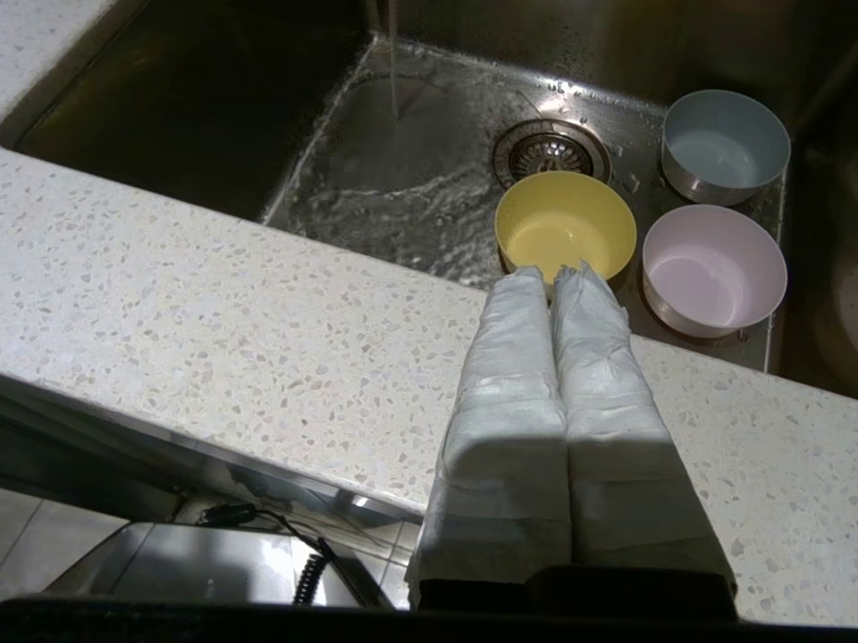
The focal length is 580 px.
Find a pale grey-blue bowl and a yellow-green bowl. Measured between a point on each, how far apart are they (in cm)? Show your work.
Pale grey-blue bowl: pixel (725, 145), depth ~ 56.2 cm
Yellow-green bowl: pixel (564, 224), depth ~ 51.9 cm
Difference across the image ~ 18.6 cm
Depth difference = 56.2 - 51.9 = 4.3 cm
Straight-line distance = sqrt(difference across the image**2 + depth difference**2) = sqrt(18.6**2 + 4.3**2) = 19.1 cm
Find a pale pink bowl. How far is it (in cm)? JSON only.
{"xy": [713, 270], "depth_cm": 50.7}
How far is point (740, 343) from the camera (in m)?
0.483
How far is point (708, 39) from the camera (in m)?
0.522
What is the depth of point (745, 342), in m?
0.484
